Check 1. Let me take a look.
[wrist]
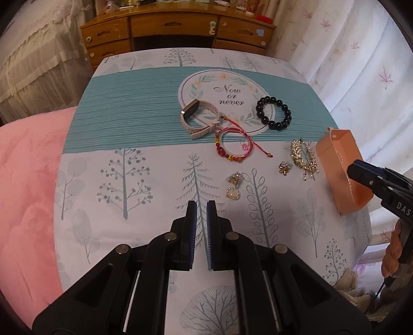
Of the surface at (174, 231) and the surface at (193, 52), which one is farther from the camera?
surface at (193, 52)

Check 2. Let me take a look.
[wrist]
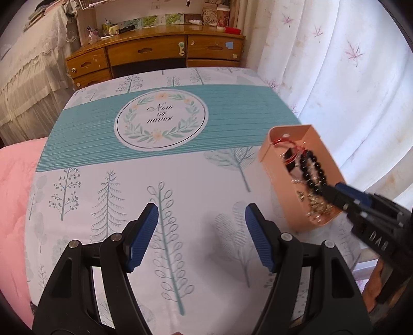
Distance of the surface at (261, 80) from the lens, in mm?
455

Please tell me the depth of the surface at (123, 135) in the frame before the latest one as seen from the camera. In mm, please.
236

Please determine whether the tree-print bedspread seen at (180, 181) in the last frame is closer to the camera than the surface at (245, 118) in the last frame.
yes

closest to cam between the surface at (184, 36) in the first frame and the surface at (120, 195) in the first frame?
surface at (120, 195) in the first frame

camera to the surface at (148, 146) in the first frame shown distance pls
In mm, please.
233

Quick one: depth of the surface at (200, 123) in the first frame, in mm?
262

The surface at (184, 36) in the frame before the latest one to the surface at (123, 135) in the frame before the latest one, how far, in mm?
834

